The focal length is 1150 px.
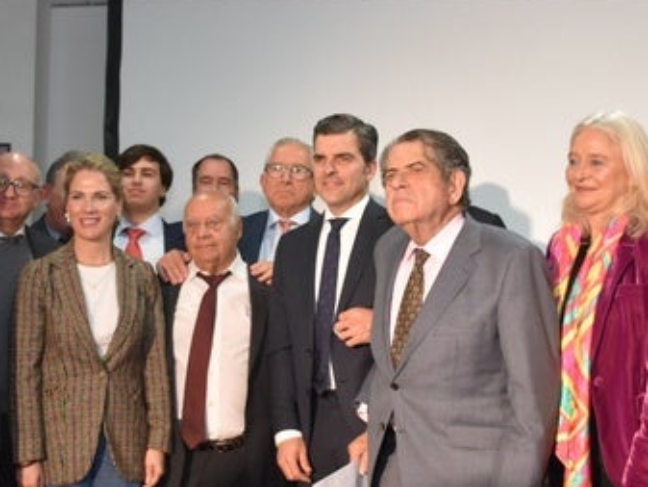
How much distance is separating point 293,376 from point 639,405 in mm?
1061

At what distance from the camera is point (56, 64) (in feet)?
22.8

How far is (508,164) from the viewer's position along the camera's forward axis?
606 centimetres

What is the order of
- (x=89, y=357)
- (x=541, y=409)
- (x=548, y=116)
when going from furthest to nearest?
1. (x=548, y=116)
2. (x=89, y=357)
3. (x=541, y=409)

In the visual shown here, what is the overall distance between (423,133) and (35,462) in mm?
1477

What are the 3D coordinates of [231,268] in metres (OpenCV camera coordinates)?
(-0.29, 0.08, 3.62)

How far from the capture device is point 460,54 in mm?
6058

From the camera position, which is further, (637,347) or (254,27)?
(254,27)

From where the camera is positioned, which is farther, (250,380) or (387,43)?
(387,43)

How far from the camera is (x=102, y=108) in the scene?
6.91 metres

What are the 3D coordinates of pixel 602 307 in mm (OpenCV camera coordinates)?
(706, 160, 2908)

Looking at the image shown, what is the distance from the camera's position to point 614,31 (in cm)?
595

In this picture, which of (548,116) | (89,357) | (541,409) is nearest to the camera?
(541,409)

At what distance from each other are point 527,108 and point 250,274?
111 inches

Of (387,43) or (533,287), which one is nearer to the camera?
(533,287)

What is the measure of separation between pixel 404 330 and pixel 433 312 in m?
0.12

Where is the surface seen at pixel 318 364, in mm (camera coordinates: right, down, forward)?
(-17, 361, 3429)

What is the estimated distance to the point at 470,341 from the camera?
286cm

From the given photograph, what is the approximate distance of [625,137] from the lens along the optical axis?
303 cm

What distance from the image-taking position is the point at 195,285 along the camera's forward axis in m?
3.61

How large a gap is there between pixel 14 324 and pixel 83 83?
3.75m

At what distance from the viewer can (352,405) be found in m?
3.31

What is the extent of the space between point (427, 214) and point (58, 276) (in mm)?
1158
